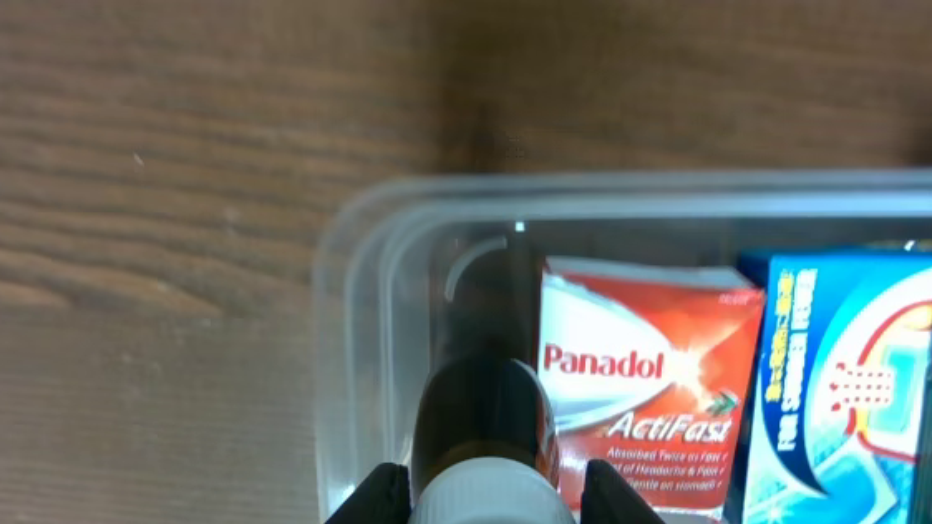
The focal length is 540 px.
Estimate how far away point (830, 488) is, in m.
0.18
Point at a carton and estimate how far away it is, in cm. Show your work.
Position in the image: (825, 473)
Edges: (753, 393), (920, 402)
Size in pixels = √((920 - 753)² + (402 - 393)²) = 167 px
Physical size ≈ 5.7 cm
Depth = focal length × physical size / size in pixels = 540 × 5.7 / 167 = 18.4 cm
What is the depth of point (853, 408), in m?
0.18
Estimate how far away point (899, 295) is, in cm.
17.1
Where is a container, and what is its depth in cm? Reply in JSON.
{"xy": [639, 218], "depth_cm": 20.2}
